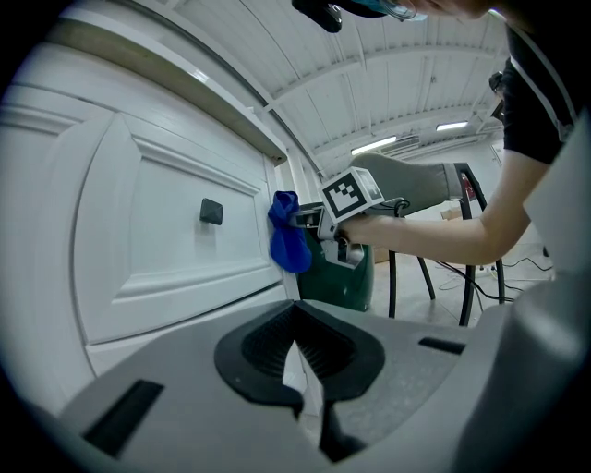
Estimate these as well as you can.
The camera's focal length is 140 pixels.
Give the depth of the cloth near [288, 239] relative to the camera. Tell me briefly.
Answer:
The z-distance from the camera to the cloth near [288, 239] is 11.1 inches.
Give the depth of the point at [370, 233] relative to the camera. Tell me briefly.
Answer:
The z-distance from the camera to the point at [370, 233] is 8.3 inches.
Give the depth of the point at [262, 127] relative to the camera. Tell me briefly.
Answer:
The z-distance from the camera to the point at [262, 127] is 10.9 inches.
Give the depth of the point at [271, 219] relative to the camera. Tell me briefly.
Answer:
The z-distance from the camera to the point at [271, 219] is 11.2 inches.
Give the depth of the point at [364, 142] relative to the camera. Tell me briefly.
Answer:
The z-distance from the camera to the point at [364, 142] is 108.2 inches.
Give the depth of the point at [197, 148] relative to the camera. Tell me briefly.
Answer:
The z-distance from the camera to the point at [197, 148] is 6.1 inches.
